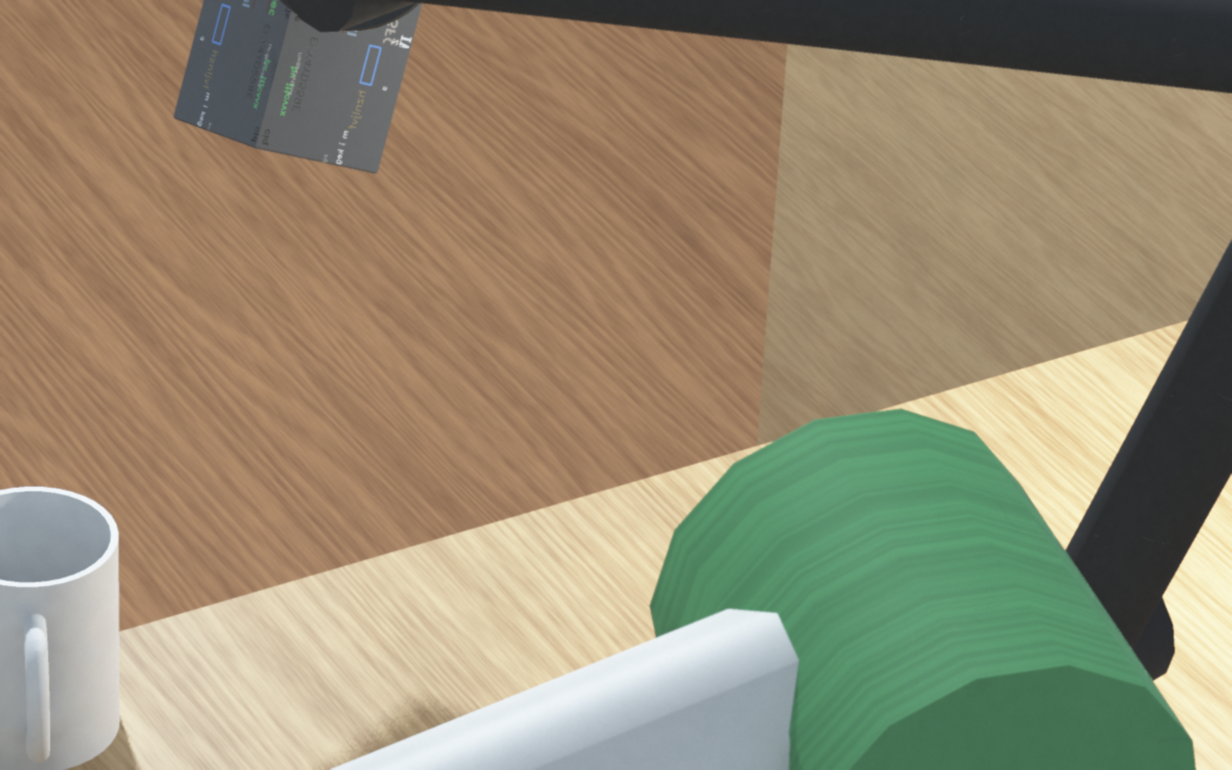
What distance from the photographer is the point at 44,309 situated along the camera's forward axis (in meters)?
4.223

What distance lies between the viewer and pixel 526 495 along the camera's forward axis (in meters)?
4.023

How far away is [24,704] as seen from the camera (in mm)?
2150

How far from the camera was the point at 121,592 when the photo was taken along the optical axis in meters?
3.883

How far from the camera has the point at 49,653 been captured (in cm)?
213.7

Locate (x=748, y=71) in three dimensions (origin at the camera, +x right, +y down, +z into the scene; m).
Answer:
(0.124, -0.293, 4.628)

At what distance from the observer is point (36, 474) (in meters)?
4.014

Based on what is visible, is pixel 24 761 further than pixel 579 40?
No

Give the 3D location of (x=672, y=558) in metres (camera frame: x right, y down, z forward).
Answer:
(0.015, 0.046, 1.301)

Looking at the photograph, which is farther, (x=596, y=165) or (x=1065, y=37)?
(x=596, y=165)

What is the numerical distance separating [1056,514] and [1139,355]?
0.154 meters

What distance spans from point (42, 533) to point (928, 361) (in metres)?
1.514

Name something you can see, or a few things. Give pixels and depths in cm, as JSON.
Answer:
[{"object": "mug", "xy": [57, 628], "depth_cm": 213.2}]

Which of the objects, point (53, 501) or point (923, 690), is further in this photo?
point (53, 501)

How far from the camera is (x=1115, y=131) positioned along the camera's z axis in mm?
3332

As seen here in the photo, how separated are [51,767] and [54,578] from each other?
3.44 inches

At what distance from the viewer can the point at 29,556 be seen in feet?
7.205

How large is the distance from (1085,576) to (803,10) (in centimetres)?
25.9
